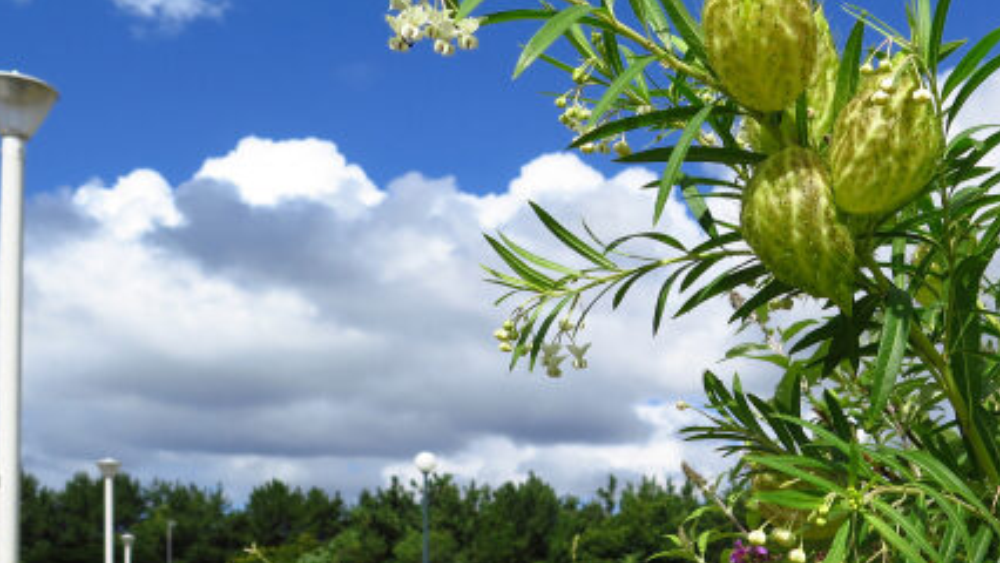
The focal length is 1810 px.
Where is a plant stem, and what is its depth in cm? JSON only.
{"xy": [954, 402], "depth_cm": 65.3}
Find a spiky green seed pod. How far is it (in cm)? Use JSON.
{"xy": [759, 22], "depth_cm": 59.9}
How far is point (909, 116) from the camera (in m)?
0.601
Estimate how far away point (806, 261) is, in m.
0.616
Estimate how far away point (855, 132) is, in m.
0.600
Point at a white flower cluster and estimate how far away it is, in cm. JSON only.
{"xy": [428, 24], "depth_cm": 64.7}
